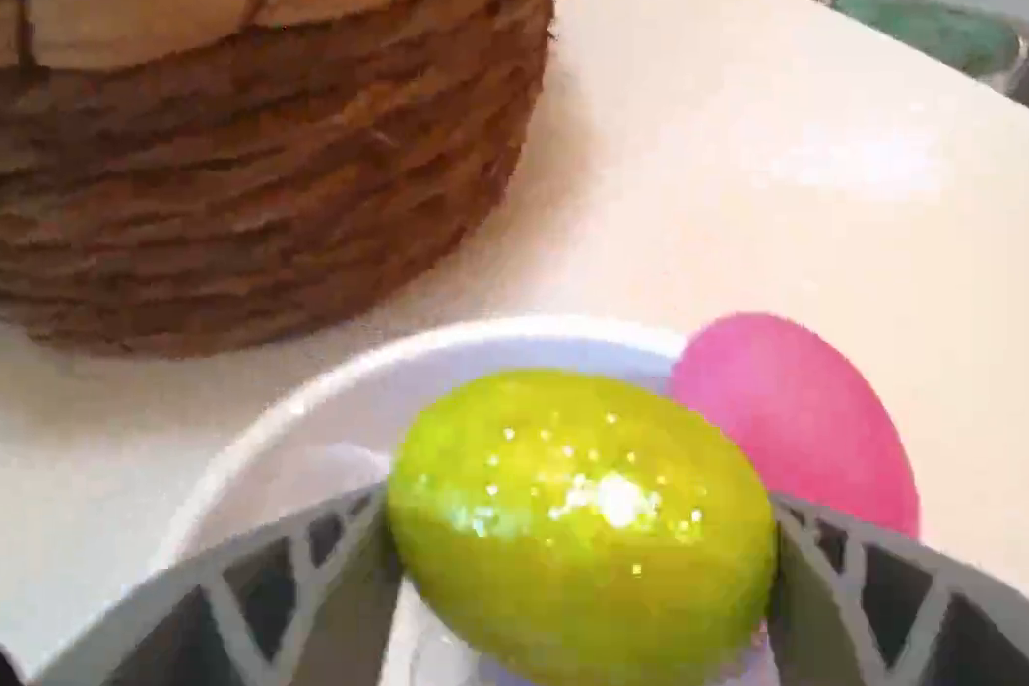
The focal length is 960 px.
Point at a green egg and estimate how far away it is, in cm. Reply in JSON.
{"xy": [580, 521], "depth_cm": 9.5}
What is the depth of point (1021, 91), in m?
1.296
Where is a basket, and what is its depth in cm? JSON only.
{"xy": [186, 113], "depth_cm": 18.7}
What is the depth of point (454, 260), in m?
0.286
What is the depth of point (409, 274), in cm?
26.7
